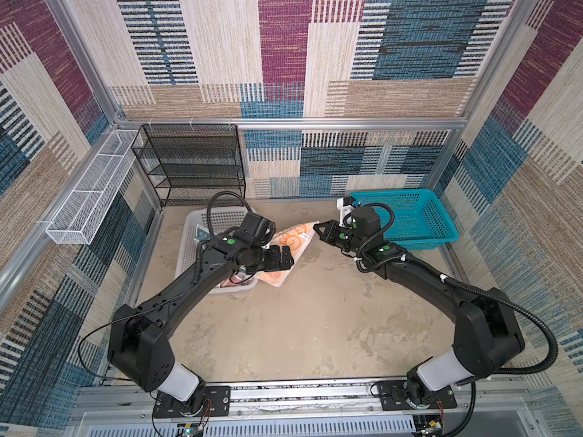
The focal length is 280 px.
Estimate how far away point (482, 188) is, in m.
0.904
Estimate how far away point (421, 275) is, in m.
0.545
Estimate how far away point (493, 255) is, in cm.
87.1
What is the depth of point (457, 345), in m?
0.484
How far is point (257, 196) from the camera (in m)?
1.249
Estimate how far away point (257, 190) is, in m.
1.223
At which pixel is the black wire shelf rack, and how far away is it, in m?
(202, 167), 1.130 m
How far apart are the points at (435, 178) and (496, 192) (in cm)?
32.2
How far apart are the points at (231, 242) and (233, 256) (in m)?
0.037
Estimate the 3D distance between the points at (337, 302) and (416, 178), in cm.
66.5
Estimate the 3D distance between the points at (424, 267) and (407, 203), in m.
0.782
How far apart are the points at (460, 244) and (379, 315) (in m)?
0.430
